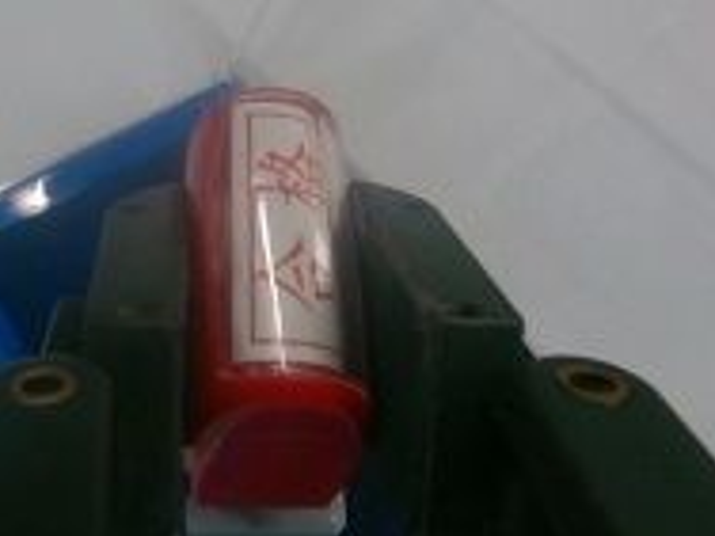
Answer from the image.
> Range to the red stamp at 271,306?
approximately 8.7 cm
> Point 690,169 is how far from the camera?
approximately 23.2 cm
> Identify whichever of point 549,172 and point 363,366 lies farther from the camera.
point 549,172
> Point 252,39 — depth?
approximately 22.4 cm
